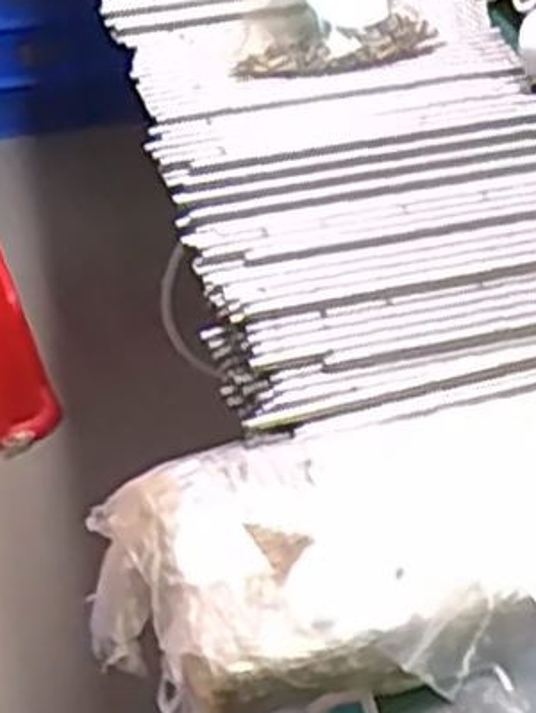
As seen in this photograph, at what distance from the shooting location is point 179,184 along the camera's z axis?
0.71 m

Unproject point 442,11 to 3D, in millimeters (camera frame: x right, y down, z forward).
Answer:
(127, -250, 873)

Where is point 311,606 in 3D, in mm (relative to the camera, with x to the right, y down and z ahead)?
(17, 97, 459)

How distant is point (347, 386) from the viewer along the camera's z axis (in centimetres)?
55.2

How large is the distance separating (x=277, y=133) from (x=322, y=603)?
0.38 m

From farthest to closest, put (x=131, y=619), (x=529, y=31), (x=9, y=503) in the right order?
(x=9, y=503)
(x=529, y=31)
(x=131, y=619)

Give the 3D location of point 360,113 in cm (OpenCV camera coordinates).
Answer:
(5.9, -15.5, 76.6)

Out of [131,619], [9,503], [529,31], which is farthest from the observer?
[9,503]

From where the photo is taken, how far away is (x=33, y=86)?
1.96 metres

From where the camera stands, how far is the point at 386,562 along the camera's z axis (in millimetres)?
472

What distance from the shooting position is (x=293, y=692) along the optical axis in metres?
0.45

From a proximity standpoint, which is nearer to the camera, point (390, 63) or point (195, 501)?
point (195, 501)

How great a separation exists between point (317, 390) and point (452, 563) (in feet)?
0.38

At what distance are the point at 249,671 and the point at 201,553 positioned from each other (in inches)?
2.14

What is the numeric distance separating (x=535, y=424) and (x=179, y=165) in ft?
0.95

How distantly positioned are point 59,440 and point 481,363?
104.4 centimetres

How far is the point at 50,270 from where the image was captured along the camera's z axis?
5.805ft

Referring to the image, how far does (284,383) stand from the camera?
1.823 feet

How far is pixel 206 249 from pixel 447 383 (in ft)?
0.56

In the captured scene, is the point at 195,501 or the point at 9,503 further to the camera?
the point at 9,503

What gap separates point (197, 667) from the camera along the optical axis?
0.44 meters

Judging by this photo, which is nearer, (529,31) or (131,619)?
(131,619)

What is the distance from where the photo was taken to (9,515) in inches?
60.23
